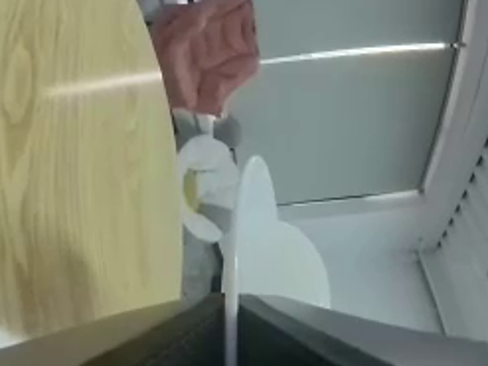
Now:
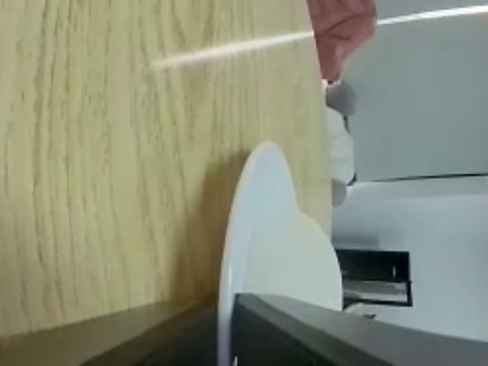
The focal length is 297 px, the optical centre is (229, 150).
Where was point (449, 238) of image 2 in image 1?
[337, 254]
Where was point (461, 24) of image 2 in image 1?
[336, 64]
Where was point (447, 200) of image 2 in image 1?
[331, 220]
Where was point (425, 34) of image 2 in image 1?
[304, 73]
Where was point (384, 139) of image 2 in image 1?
[270, 167]
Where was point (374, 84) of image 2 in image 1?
[258, 117]
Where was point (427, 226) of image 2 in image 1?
[316, 245]
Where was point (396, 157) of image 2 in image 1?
[282, 183]
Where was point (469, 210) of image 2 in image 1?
[352, 228]
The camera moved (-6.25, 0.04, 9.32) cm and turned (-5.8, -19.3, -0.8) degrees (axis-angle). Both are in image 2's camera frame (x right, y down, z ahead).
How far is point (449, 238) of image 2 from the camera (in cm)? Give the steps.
In image 1: (337, 254)
Lens distortion: too large to triangulate
Depth ~ 282.8 cm
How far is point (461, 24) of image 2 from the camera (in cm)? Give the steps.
In image 1: (336, 64)
Lens distortion: too large to triangulate
Depth ~ 166.4 cm
